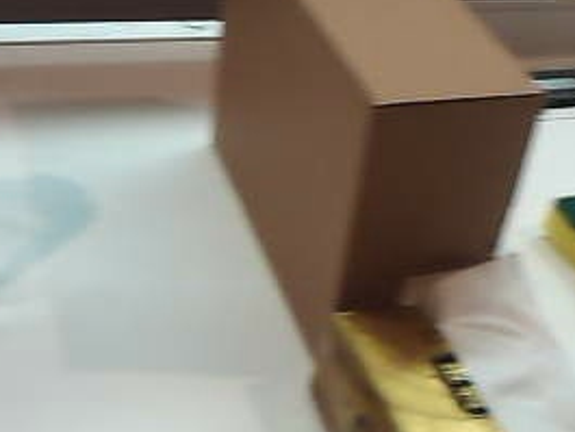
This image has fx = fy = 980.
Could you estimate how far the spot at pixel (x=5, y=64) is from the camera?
The spot at pixel (x=5, y=64) sits about 0.742 metres away.
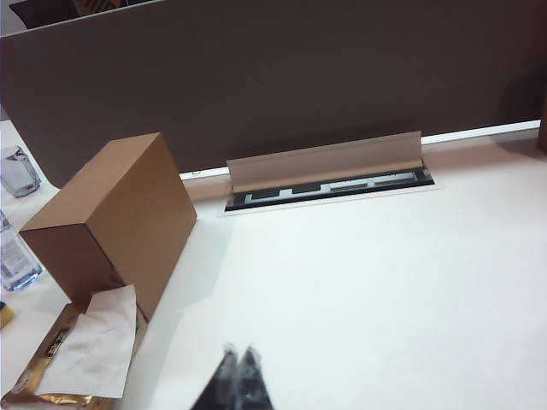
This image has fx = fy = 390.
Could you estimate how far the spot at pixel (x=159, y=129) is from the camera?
The spot at pixel (x=159, y=129) sits about 0.771 metres away.
